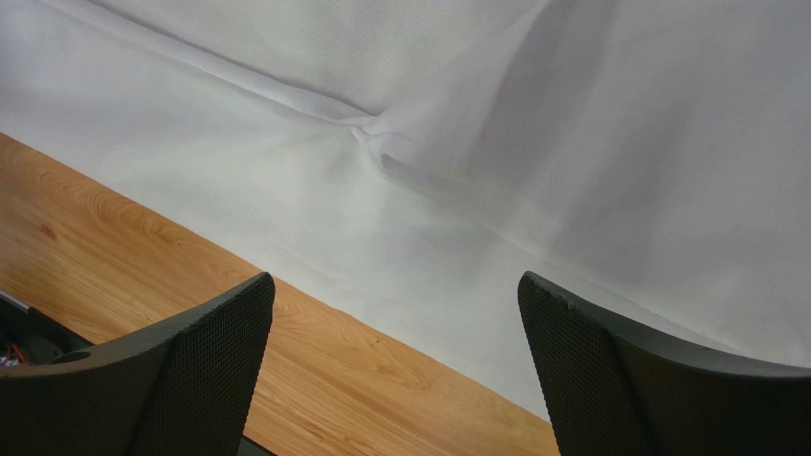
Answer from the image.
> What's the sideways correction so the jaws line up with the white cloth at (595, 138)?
7.2 cm to the right
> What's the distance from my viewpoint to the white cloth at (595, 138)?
14.8 cm
